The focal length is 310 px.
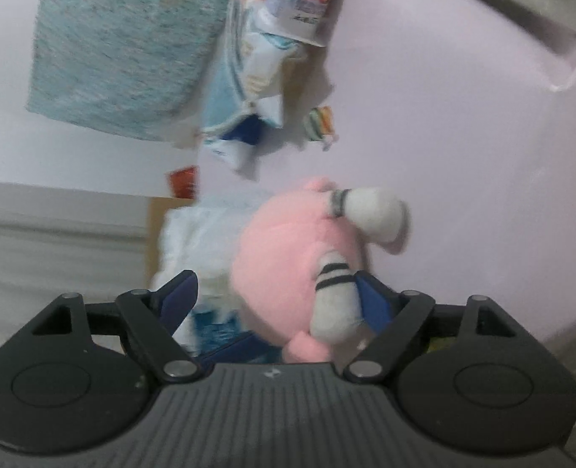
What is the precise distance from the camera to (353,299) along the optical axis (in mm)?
143

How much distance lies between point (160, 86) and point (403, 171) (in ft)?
6.708

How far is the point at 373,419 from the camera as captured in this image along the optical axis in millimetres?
46

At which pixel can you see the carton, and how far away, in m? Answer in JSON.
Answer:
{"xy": [304, 9], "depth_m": 0.210}

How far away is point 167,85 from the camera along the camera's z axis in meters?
1.762

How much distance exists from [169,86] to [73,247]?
4.017ft

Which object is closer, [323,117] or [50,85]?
[323,117]

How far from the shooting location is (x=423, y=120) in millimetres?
150

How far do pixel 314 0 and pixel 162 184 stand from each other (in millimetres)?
1964

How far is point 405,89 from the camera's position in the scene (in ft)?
0.521

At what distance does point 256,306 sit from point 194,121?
2.086m

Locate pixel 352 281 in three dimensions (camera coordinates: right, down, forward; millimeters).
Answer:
(30, 23, 146)

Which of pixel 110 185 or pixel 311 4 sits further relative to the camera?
pixel 110 185

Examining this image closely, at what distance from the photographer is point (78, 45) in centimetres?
139.1

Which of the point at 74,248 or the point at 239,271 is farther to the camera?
the point at 74,248

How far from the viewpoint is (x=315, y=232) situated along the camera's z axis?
18.8 cm

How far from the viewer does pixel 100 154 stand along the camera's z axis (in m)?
1.863

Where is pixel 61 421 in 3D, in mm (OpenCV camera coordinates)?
(-38, 34, 36)
